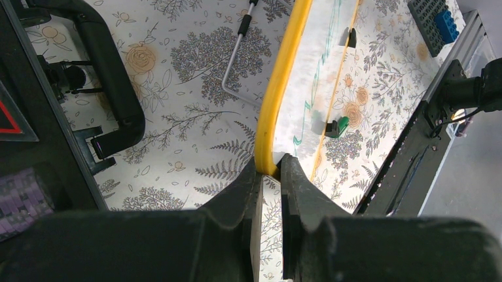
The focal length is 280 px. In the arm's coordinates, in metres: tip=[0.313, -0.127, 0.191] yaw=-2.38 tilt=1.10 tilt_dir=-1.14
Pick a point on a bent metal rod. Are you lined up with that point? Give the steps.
Bent metal rod: pixel (231, 63)
Spot straight below the gripper: (186, 163)
Error right in the picture ~ 0.047 m
Error up in the picture ~ 0.120 m
Picture right, in the arm's axes = (cos(yaw), sin(yaw)) = (cos(-2.38), sin(-2.38)) = (-0.724, -0.690)
Picture up, in the arm's axes = (-sin(yaw), cos(yaw)) = (0.690, -0.724)
Move = error right * picture right + error up * picture up = 0.047 * (-0.724, -0.690) + 0.120 * (0.690, -0.724) = (0.049, -0.119) m
Goal = tip + move = (0.313, -0.127) + (0.049, -0.119) = (0.362, -0.246) m
Length of the move = sqrt(0.049**2 + (-0.119)**2) = 0.129 m
Lined up (within 0.02 m)? 0.129 >= 0.02, so no
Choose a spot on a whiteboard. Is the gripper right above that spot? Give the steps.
Whiteboard: pixel (282, 86)
Spot straight below the gripper: (186, 163)
Error right in the picture ~ -0.024 m, ignoring height (the point only appears right of the landing spot because of the viewpoint)
Error up in the picture ~ 0.028 m
Picture right, in the arm's axes = (cos(yaw), sin(yaw)) = (cos(-2.38), sin(-2.38)) = (-0.724, -0.690)
Picture up, in the arm's axes = (-sin(yaw), cos(yaw)) = (0.690, -0.724)
Move = error right * picture right + error up * picture up = -0.024 * (-0.724, -0.690) + 0.028 * (0.690, -0.724) = (0.037, -0.004) m
Goal = tip + move = (0.313, -0.127) + (0.037, -0.004) = (0.350, -0.131) m
Length of the move = sqrt(0.037**2 + (-0.004)**2) = 0.037 m
Lined up (within 0.02 m)? 0.037 >= 0.02, so no
